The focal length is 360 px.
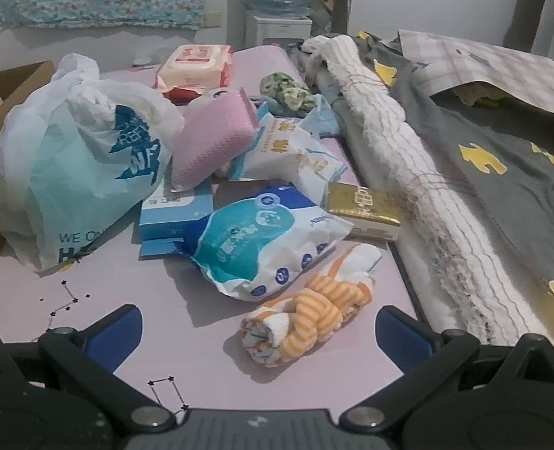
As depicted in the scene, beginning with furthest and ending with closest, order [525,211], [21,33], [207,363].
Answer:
[21,33], [525,211], [207,363]

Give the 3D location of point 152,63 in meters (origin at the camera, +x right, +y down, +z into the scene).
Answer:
(-0.633, -0.836, 1.709)

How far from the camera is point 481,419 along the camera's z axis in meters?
0.05

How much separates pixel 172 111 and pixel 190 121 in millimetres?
32

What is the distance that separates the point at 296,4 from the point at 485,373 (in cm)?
181.0

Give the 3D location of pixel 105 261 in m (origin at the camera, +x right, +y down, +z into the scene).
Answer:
(-0.187, 0.040, 0.374)

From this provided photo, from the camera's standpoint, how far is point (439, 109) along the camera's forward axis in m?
0.50

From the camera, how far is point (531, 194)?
16.89 inches

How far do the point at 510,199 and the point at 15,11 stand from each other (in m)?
2.19

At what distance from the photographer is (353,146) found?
0.53m

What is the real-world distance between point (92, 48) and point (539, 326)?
2.13 meters

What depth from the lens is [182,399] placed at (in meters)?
0.28

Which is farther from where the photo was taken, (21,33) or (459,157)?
(21,33)

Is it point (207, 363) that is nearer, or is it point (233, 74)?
point (207, 363)

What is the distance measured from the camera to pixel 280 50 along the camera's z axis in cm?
75.1

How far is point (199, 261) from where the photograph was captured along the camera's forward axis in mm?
351

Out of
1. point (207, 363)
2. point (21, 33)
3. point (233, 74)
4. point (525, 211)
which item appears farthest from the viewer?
point (21, 33)

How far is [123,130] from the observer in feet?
1.22

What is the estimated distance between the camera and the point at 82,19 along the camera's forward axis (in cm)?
150.1

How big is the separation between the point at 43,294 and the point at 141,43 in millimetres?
1793

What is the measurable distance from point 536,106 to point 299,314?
54.3 centimetres

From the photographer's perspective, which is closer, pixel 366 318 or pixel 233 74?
pixel 366 318

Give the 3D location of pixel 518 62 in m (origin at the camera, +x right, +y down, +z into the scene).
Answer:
(0.567, -0.374, 0.666)
